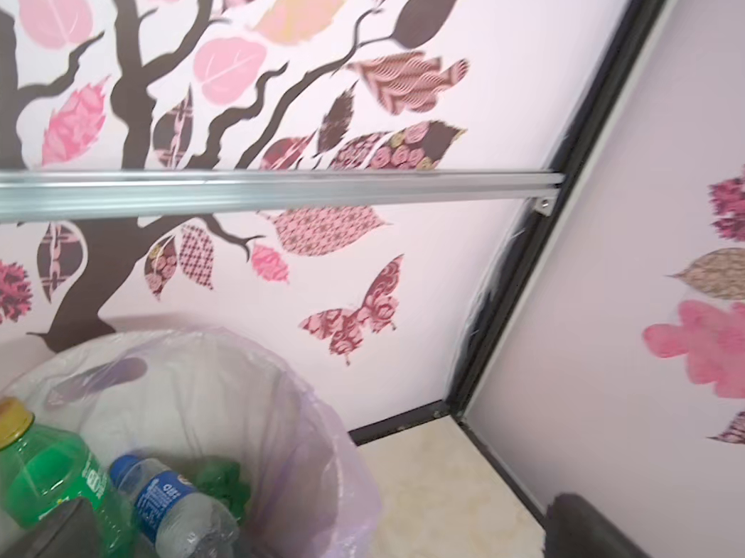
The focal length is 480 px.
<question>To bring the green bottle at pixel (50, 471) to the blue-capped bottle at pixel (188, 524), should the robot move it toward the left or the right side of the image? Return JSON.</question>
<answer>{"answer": "right"}</answer>
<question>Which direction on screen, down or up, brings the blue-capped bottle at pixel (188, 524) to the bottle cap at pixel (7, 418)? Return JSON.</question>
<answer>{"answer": "up"}</answer>
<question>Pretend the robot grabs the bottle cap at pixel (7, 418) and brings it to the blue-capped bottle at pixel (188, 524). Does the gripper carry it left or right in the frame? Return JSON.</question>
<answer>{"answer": "right"}</answer>
